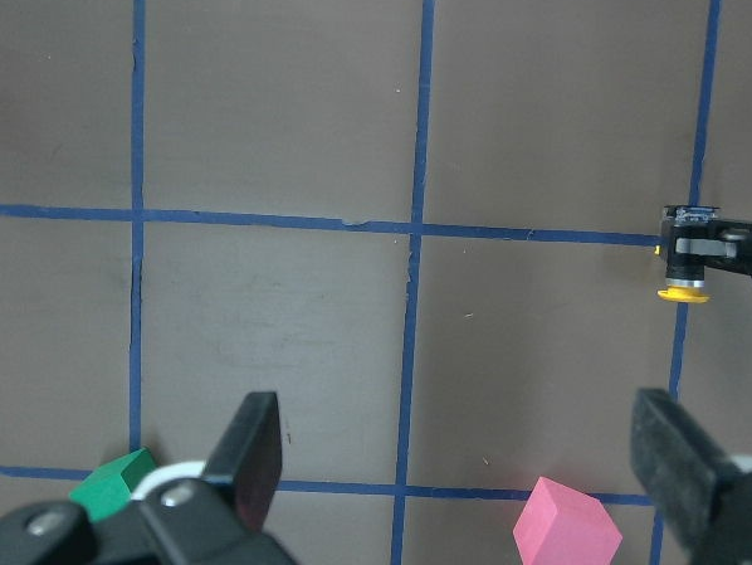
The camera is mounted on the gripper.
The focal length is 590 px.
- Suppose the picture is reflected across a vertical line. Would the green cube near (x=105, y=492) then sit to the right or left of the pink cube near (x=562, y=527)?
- right
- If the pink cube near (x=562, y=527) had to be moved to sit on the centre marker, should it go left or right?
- left
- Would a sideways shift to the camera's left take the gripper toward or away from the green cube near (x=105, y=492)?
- toward
